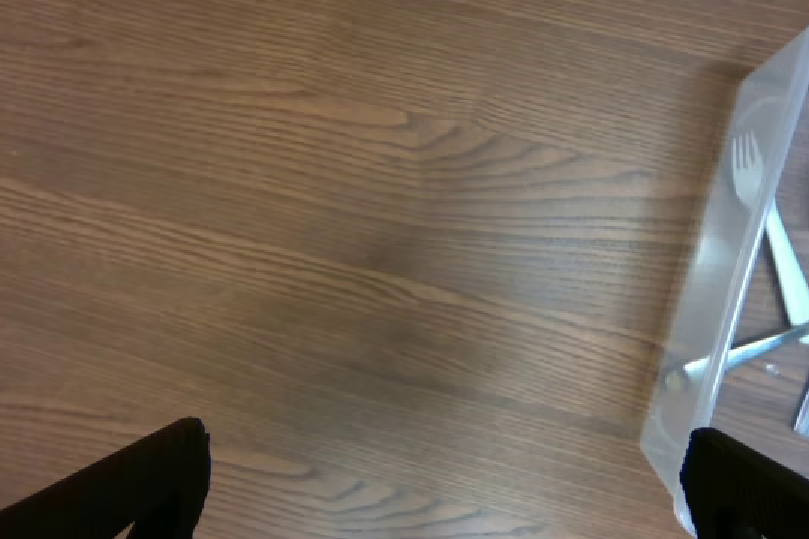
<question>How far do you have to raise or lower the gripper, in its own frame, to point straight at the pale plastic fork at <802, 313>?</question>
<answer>It's 4.5 in down in the gripper's frame.</answer>
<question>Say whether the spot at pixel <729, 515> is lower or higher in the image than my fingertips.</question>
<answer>The spot at pixel <729, 515> is lower in the image.</answer>
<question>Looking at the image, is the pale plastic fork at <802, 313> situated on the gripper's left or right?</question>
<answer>Right, judging by the image.</answer>
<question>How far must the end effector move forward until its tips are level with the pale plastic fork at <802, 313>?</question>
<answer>9.3 in from the fingertips.</answer>
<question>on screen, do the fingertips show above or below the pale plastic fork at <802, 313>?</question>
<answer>In the photo, the fingertips are below the pale plastic fork at <802, 313>.</answer>
